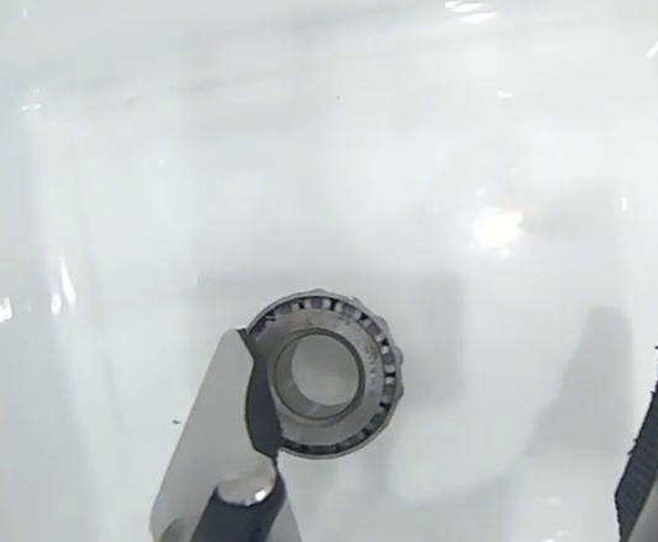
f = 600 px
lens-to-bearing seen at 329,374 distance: 14.7 centimetres.
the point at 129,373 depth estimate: 16.2 centimetres.
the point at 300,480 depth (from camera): 15.2 centimetres.
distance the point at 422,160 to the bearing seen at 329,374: 5.7 centimetres.
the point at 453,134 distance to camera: 14.4 centimetres.
